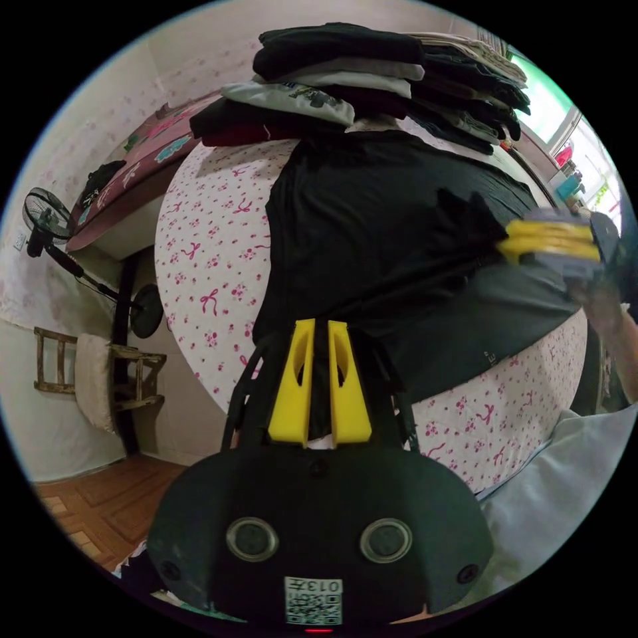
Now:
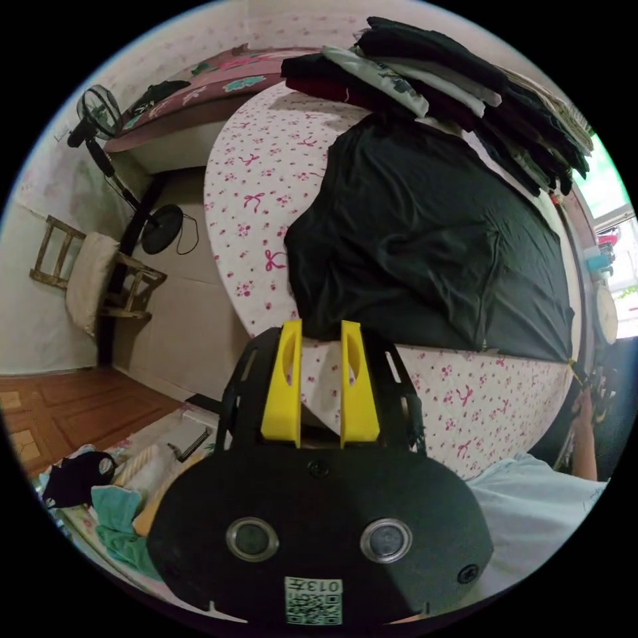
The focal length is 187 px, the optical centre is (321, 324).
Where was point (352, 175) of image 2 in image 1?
[299, 232]
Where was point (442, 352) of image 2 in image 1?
[452, 389]
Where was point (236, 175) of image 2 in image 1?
[184, 274]
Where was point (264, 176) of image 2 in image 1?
[211, 267]
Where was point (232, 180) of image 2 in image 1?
[182, 281]
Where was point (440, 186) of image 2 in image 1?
[397, 199]
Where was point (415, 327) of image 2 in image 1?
[416, 382]
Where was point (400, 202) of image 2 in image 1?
[360, 243]
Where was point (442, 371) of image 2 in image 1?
[457, 406]
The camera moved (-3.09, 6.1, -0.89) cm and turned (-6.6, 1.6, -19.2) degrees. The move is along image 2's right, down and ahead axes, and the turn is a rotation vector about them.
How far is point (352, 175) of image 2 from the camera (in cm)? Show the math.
Same point in image 1: (299, 232)
Lens distortion: too large to triangulate
Depth: about 19.5 cm
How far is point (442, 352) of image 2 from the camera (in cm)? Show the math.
Same point in image 1: (452, 389)
Lens distortion: too large to triangulate
Depth: about 19.0 cm
